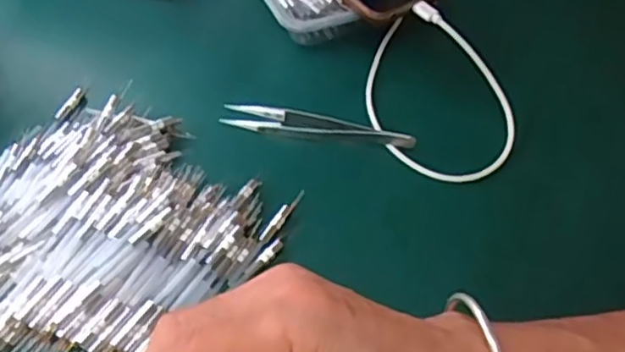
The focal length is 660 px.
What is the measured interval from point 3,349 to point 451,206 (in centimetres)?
26.8

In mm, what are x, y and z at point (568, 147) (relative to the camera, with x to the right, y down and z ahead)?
(180, -20, 460)

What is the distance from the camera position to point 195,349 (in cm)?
21.4

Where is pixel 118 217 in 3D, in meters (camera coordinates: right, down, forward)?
(-0.106, 0.022, 0.357)

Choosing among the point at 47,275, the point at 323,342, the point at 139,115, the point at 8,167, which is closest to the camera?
the point at 323,342

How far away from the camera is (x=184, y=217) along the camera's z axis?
366 millimetres

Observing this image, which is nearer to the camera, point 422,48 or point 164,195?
point 164,195

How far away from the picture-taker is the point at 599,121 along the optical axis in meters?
0.476

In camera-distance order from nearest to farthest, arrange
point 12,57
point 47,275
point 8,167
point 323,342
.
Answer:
point 323,342 → point 47,275 → point 8,167 → point 12,57

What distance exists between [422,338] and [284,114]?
8.90 inches

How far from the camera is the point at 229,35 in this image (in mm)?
497

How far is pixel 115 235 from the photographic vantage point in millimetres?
350

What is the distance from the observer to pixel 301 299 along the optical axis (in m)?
0.222

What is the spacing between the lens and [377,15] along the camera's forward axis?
444 mm

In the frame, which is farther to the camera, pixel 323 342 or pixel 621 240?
pixel 621 240

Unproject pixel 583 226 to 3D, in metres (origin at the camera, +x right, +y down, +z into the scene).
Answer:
(0.172, 0.032, 0.418)

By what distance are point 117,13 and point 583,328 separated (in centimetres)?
40.1

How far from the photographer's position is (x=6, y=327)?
12.72 inches

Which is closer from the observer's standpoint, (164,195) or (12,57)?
(164,195)

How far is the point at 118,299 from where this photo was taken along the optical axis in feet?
1.113

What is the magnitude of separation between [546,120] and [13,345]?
1.200ft

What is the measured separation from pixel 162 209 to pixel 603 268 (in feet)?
0.892

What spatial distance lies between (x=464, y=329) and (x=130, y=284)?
17.6cm
